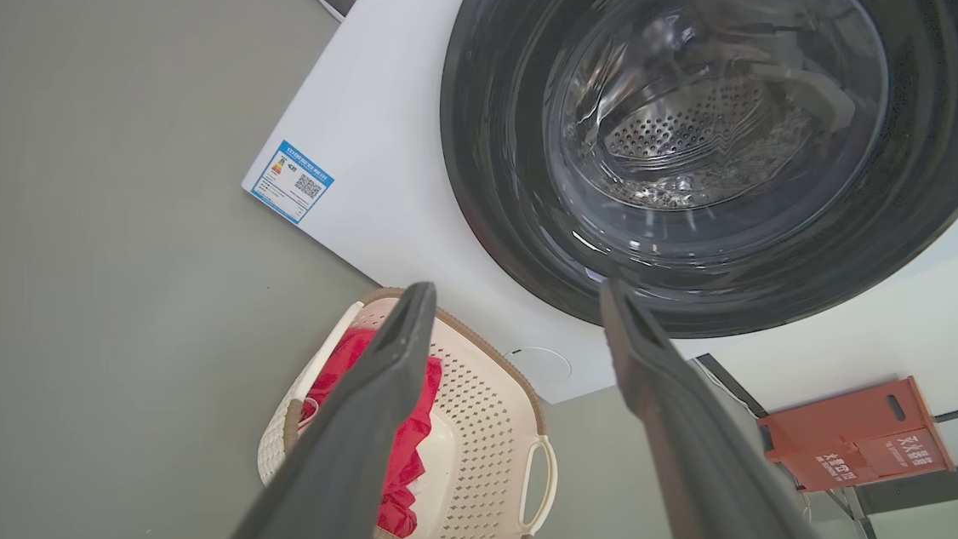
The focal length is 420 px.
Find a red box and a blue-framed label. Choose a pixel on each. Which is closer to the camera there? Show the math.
Red box: at (856, 438), depth ~ 118.6 cm
Blue-framed label: at (293, 185), depth ~ 50.6 cm
Comparison: 50.6 < 118.6
Closer to the camera: blue-framed label
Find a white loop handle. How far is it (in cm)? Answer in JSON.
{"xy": [535, 523], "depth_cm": 43.4}
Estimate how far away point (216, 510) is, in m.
0.369
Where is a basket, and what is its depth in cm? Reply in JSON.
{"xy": [486, 438], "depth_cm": 56.5}
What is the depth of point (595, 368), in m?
0.639
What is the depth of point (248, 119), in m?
0.601
